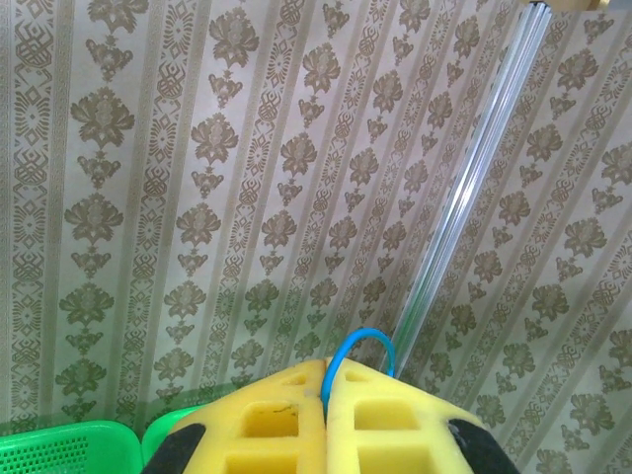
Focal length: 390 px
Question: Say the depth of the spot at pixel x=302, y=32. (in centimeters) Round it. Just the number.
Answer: 55

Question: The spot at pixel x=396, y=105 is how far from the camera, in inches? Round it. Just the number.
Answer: 27

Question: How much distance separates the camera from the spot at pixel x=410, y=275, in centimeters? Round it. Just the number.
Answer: 92

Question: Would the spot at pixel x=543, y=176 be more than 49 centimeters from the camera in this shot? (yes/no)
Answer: yes

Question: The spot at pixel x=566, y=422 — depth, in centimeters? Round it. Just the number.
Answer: 69

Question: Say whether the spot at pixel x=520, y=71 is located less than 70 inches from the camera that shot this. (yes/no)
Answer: yes

